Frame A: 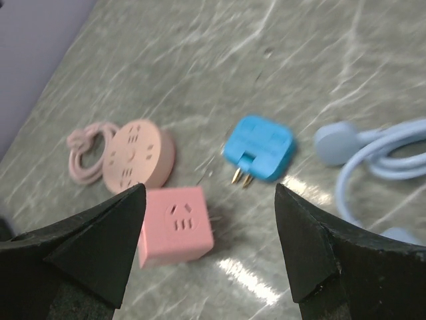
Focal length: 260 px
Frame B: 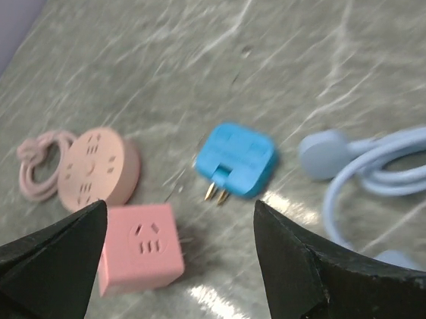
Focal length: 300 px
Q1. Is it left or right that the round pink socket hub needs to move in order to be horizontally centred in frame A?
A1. Right

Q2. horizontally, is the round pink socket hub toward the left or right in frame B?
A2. Left

